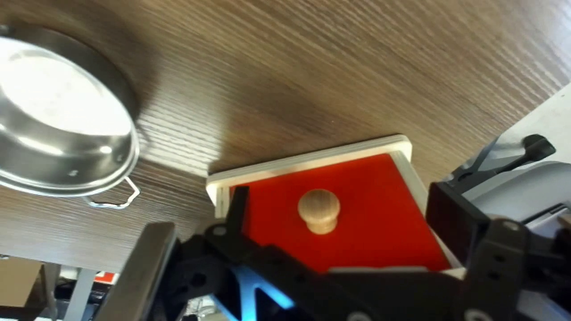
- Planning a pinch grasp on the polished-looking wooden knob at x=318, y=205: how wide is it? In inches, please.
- 0.9 inches
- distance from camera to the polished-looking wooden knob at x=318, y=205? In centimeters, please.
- 18.0 centimeters
